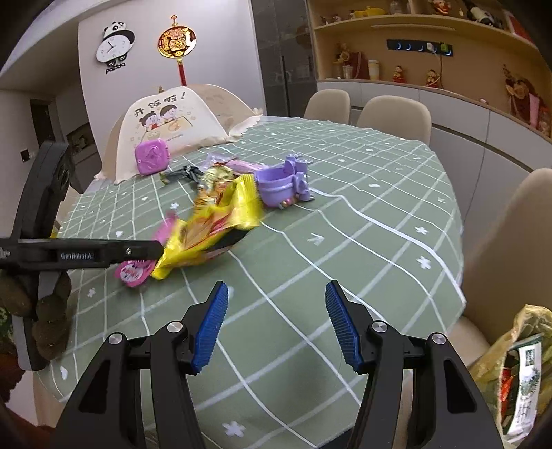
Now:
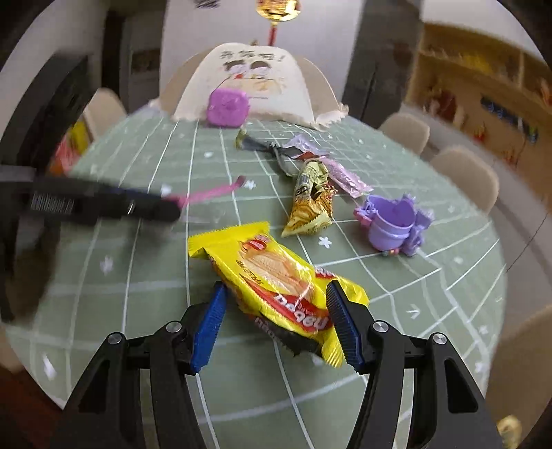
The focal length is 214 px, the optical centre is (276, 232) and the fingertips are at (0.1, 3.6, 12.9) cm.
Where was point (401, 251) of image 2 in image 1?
[298, 199]
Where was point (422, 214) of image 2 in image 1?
[300, 163]
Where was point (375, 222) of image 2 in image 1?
[260, 187]
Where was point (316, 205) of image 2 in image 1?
[210, 196]
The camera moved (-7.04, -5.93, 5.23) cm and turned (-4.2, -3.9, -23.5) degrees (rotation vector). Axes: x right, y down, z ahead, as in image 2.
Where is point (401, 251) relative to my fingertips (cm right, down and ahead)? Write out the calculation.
Same point in image 1: (298, 199)
Lens distortion: too large to triangulate
Depth by eye ≈ 20.2 cm
Right of the camera ≈ 13.5 cm
Down from the camera ≈ 2.0 cm
From the fingertips = (right, down, depth) - fingertips = (13.5, 2.0, 20.2) - (0.1, 3.6, 12.9) = (13.4, -1.6, 7.3) cm
Is that point where the fingertips would close? no
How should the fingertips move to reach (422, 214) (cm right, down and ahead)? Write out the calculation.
Same point in image 1: (300, 163)
Lens distortion: too large to triangulate
Depth by eye ≈ 17.5 cm
Right of the camera ≈ 14.3 cm
Down from the camera ≈ -1.8 cm
From the fingertips = (right, down, depth) - fingertips = (14.3, -1.8, 17.5) - (0.1, 3.6, 12.9) = (14.2, -5.4, 4.6) cm
Is that point where the fingertips would close? no
